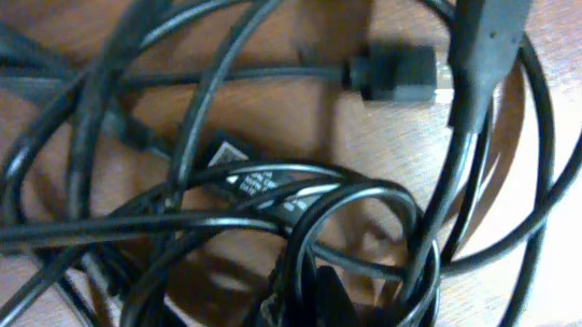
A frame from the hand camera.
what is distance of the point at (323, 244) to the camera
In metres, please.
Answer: 0.094 metres
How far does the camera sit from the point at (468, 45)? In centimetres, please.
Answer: 6.4 centimetres
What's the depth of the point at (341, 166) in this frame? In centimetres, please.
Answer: 9.5 centimetres
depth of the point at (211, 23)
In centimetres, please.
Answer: 8.4 centimetres
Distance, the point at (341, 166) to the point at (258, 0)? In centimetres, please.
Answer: 4.6 centimetres
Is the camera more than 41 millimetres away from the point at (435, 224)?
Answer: Yes
